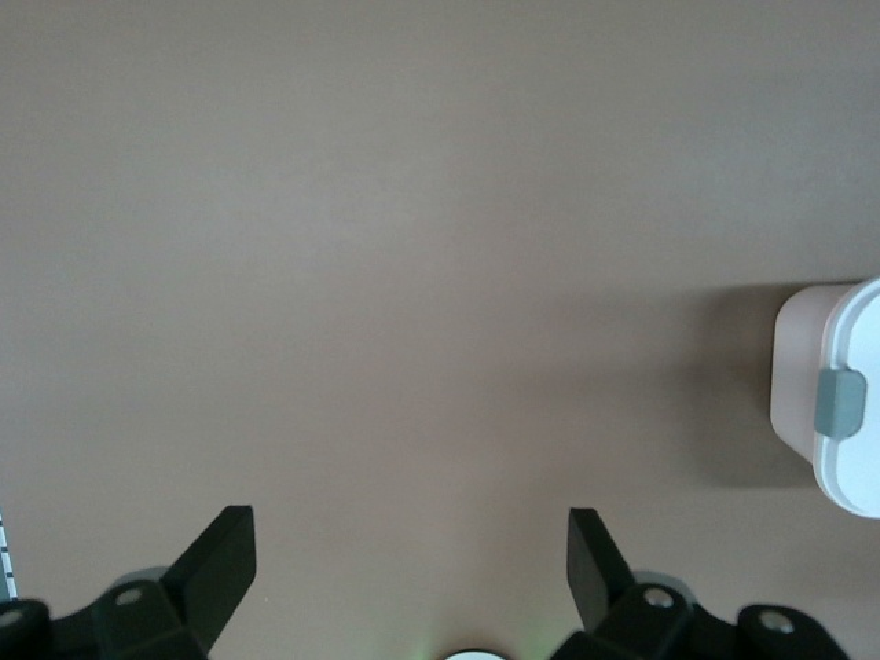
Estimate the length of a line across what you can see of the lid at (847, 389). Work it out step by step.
Actual size ≈ 20.9 cm
Edge pixels: (847, 294), (847, 509)
Size in pixels = 509 - 294 = 215 px
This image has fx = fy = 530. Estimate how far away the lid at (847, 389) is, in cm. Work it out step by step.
Distance = focal length × actual size / size in pixels = 530 × 20.9 / 215 = 51.5 cm
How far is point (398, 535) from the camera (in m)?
0.710
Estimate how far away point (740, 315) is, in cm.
63.8
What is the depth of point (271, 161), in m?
0.639
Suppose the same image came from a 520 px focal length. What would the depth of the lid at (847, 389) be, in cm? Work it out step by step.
Distance = focal length × actual size / size in pixels = 520 × 20.9 / 215 = 50.5 cm
